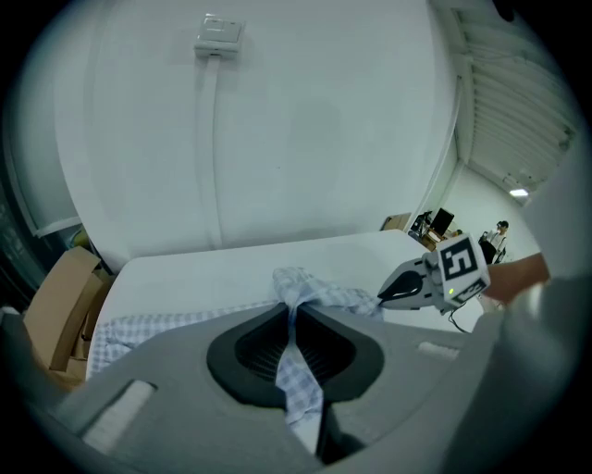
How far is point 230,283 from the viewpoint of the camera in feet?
0.933

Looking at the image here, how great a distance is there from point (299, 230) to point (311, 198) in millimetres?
129

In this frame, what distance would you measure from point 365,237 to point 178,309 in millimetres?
633

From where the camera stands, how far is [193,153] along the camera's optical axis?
0.236 meters

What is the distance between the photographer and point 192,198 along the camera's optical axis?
0.950 feet

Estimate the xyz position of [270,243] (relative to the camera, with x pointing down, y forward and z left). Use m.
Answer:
(0.029, 0.497, 0.081)

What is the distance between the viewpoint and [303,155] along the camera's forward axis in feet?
1.201

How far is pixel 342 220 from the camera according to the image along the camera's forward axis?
0.640m

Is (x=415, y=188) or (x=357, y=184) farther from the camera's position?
(x=415, y=188)

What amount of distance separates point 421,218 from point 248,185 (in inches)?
136.15

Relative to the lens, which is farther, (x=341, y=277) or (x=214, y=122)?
(x=341, y=277)

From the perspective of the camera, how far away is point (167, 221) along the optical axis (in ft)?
0.926

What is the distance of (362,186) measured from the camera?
0.570 m

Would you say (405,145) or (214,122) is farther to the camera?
(405,145)

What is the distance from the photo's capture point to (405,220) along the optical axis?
1.179 meters

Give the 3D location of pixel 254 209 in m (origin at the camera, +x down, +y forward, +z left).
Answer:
(-0.074, 0.396, 0.111)

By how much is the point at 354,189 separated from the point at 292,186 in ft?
1.002

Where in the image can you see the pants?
(318, 295)
